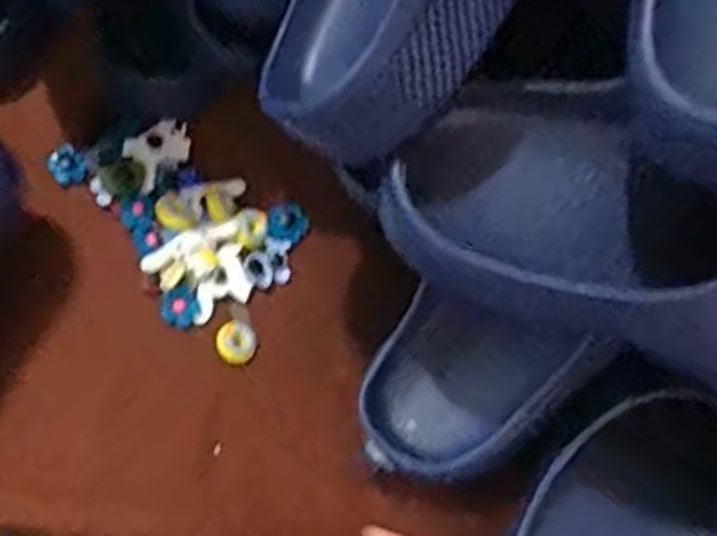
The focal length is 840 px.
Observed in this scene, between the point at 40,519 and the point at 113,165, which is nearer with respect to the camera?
the point at 40,519

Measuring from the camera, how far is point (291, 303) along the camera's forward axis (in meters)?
0.52

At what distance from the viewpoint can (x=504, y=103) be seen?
1.235 ft

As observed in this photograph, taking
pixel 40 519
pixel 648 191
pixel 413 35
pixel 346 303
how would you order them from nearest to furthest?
pixel 413 35
pixel 648 191
pixel 40 519
pixel 346 303

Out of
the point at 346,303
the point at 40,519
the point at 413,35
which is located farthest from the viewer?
the point at 346,303

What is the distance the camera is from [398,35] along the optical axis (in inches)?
12.73

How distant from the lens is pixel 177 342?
499 mm

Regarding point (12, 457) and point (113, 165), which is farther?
point (113, 165)

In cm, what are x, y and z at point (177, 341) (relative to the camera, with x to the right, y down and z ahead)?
(-11.1, 4.5, 50.0)

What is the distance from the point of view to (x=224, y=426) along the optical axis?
48.3 cm

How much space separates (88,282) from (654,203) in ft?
1.04

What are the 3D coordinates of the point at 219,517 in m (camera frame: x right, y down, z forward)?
(-0.081, 0.146, 0.472)

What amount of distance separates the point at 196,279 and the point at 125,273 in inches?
1.82

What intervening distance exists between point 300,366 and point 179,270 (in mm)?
93

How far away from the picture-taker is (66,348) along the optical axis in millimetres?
490

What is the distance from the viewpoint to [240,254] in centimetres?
51.4

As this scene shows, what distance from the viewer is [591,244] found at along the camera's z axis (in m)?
0.39

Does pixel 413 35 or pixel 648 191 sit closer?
pixel 413 35

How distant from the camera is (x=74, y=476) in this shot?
1.526 feet

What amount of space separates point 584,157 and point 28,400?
1.087ft

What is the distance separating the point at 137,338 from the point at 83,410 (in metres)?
0.06

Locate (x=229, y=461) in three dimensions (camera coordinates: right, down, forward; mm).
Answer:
(-75, 113, 476)
